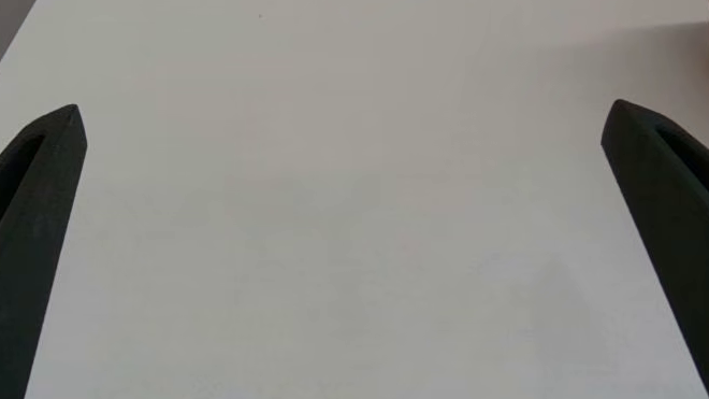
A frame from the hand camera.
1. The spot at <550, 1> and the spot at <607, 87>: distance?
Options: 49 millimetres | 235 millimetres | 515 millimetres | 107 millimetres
107 millimetres
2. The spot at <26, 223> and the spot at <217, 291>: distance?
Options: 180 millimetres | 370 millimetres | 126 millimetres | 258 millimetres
258 millimetres
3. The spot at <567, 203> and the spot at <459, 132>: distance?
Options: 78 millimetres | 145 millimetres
78 millimetres
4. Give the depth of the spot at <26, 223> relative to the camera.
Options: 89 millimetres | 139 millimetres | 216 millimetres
89 millimetres
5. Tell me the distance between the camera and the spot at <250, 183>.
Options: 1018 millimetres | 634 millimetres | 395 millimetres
395 millimetres
